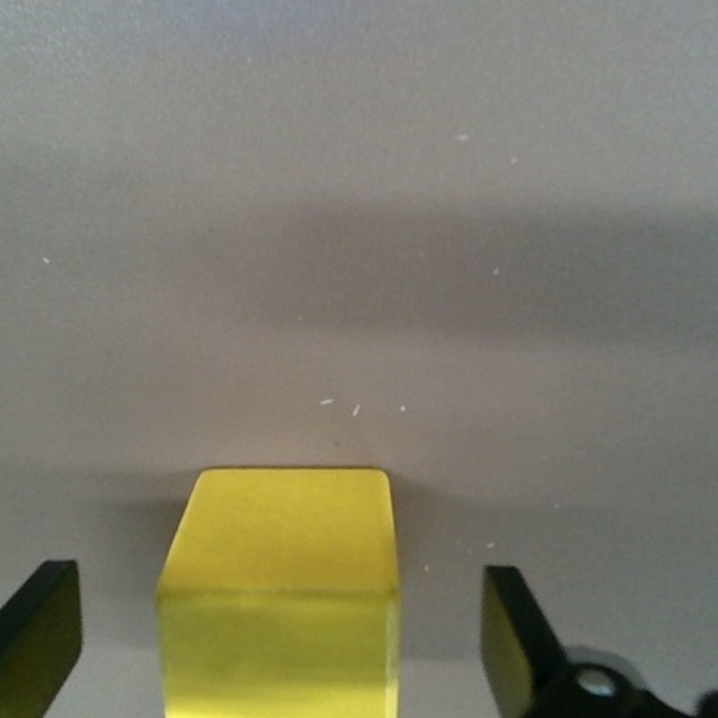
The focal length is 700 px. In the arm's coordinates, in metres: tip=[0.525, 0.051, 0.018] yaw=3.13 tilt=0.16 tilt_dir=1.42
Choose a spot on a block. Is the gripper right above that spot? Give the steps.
Block: pixel (279, 592)
Going straight down, the gripper lands at: (287, 583)
Error right in the picture ≈ 0.000 m
Error up in the picture ≈ 0.015 m
Picture right, in the arm's axes = (cos(yaw), sin(yaw)) = (cos(3.13), sin(3.13)) = (-1.000, 0.012)
Picture up, in the arm's axes = (-sin(yaw), cos(yaw)) = (-0.012, -1.000)
Move = error right * picture right + error up * picture up = 0.000 * (-1.000, 0.012) + 0.015 * (-0.012, -1.000) = (0.000, -0.015) m
Goal = tip + move = (0.525, 0.051) + (0.000, -0.015) = (0.525, 0.036) m
Length of the move = sqrt(0.000^2 + (-0.015)^2) = 0.015 m
Lined up (within 0.02 m)? 0.015 < 0.02, so yes
